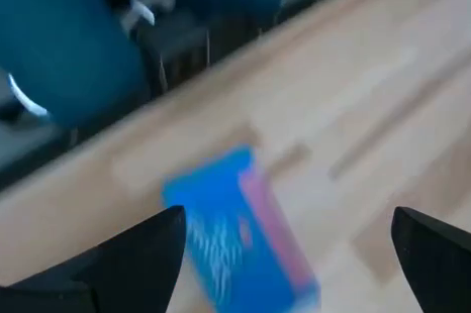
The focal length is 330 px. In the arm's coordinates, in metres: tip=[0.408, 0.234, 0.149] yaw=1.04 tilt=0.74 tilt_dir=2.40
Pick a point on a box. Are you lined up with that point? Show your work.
Box: at (242, 245)
Going straight down, the gripper lands at: (274, 233)
Gap right in the picture ≈ -0.013 m
Gap up in the picture ≈ -0.005 m
Picture right, in the arm's axes = (cos(yaw), sin(yaw)) = (cos(1.04), sin(1.04)) = (0.506, 0.862)
Picture up, in the arm's axes = (-sin(yaw), cos(yaw)) = (-0.862, 0.506)
Move = gap right · picture right + gap up · picture up = -0.013 · (0.506, 0.862) + (-0.005) · (-0.862, 0.506) = (-0.002, -0.014) m
Target = tip + move = (0.408, 0.234) + (-0.002, -0.014) = (0.406, 0.220) m
Distance to move = √((-0.002)² + (-0.014)²) = 0.014 m
Lined up (within 0.02 m)? 0.014 < 0.02, so yes
